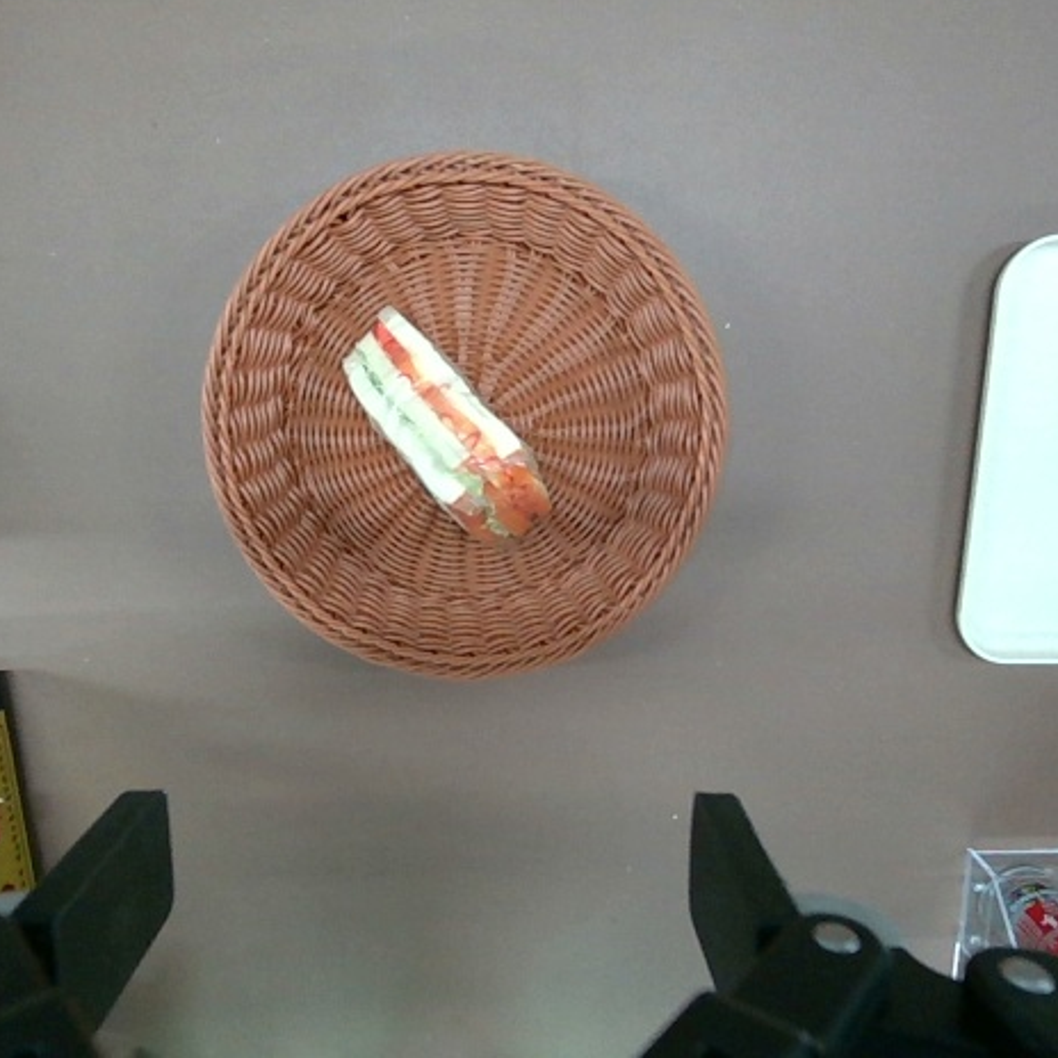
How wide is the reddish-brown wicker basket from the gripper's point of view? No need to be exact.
Measured across, the reddish-brown wicker basket comes to 11 inches.

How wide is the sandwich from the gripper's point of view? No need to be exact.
Measured across, the sandwich comes to 2 inches.

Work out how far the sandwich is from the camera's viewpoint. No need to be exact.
Along the camera's viewing axis, the sandwich is 17 inches out.

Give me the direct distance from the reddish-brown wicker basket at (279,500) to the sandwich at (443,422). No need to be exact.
The direct distance between the reddish-brown wicker basket and the sandwich works out to 6 inches.

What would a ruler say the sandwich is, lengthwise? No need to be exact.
The estimated length of the sandwich is 6 inches.

